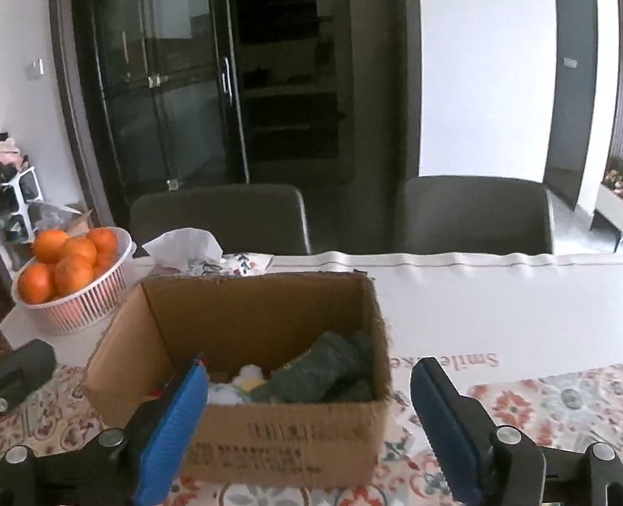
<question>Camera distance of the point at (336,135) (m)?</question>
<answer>1.647 metres</answer>
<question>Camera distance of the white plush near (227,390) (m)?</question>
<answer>0.311 metres</answer>
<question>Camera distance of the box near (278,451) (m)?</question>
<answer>0.233 metres</answer>
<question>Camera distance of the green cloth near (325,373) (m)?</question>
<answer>0.280 metres</answer>
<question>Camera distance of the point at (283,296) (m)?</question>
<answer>0.337 metres</answer>
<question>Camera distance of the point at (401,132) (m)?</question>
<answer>1.418 metres</answer>
